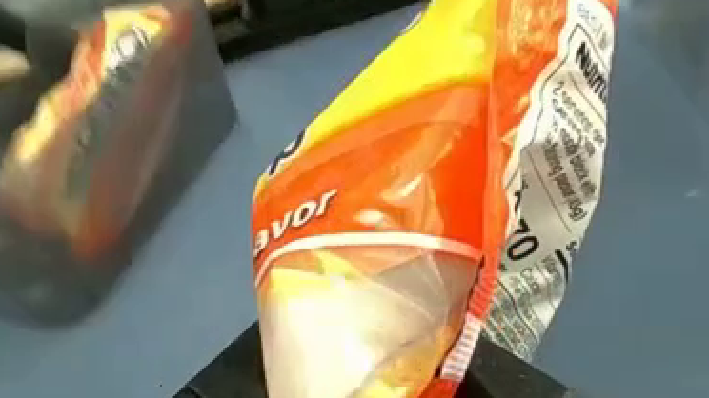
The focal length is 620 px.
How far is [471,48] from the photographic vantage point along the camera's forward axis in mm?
87

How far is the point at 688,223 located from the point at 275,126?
222mm

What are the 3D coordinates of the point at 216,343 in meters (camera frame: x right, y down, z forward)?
(-0.058, 0.061, 0.258)

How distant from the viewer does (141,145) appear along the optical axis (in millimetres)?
315

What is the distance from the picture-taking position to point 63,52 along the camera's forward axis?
1.222 feet

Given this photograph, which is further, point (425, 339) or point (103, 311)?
point (103, 311)

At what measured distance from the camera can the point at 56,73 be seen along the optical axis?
1.225 ft

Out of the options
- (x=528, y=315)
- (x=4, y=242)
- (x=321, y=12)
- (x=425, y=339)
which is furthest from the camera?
(x=321, y=12)

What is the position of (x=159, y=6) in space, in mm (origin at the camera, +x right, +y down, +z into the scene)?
(-100, -98, 320)

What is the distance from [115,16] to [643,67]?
268 millimetres

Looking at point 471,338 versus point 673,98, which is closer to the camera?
point 471,338

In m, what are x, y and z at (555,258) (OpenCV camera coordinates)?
(0.030, 0.009, 0.097)

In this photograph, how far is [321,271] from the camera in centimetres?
7.7

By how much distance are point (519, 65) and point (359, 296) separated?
39 mm

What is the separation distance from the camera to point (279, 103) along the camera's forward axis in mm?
392

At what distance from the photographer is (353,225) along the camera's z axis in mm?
78

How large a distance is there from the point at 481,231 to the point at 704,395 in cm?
15.9

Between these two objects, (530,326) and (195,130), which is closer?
(530,326)

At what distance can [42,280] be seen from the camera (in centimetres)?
28.5

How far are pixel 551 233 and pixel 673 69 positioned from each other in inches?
9.95

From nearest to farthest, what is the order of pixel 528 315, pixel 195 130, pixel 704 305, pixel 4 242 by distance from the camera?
pixel 528 315
pixel 704 305
pixel 4 242
pixel 195 130

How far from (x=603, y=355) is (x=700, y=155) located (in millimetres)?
107

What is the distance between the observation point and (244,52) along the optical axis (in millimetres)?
445
